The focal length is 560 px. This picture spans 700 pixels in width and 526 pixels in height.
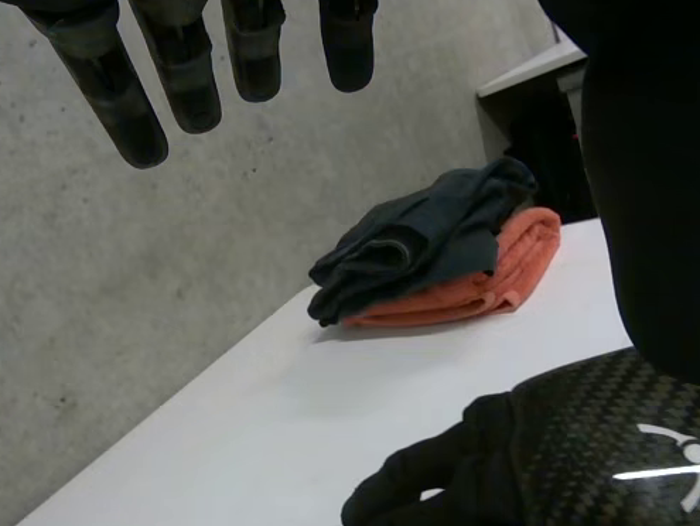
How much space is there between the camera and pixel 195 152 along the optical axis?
819 mm

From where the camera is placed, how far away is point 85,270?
0.659 meters

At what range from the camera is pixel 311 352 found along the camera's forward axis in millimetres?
641

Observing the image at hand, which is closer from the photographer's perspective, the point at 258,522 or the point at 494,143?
the point at 258,522

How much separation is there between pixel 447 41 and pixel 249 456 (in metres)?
1.395

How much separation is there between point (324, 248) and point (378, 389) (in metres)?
0.544

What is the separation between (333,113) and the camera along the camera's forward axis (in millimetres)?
1096

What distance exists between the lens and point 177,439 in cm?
57.7

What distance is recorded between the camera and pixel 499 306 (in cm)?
53.6

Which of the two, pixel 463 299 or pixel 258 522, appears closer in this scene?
pixel 258 522

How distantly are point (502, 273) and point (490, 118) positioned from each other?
131.8 cm

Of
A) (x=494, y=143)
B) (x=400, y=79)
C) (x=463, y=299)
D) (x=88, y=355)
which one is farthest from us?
(x=494, y=143)

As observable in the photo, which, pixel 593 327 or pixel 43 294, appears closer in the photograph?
pixel 593 327

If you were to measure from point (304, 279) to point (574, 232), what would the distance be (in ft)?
1.515

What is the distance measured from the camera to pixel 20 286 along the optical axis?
23.62 inches

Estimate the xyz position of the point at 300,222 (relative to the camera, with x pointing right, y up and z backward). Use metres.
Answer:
(-0.085, 0.068, -0.968)

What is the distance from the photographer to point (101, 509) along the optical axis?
0.496 metres

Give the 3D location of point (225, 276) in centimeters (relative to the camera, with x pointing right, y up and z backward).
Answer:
(-18.2, -2.1, -81.9)

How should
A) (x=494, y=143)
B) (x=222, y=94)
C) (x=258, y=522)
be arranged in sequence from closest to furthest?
1. (x=258, y=522)
2. (x=222, y=94)
3. (x=494, y=143)

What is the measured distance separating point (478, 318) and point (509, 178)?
16.0 cm

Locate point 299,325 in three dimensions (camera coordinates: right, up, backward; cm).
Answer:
(-6.9, -8.6, -75.5)

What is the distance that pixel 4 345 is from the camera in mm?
577

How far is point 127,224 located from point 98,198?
0.046 meters
